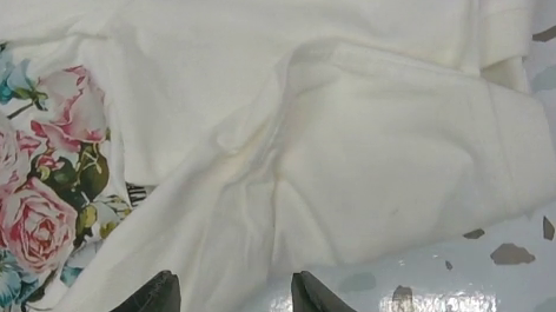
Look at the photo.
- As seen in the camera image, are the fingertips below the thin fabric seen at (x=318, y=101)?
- Yes
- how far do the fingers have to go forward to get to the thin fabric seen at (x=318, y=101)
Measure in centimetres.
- 13.1 centimetres
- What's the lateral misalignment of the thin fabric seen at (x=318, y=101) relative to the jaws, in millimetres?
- Right: 45 millimetres
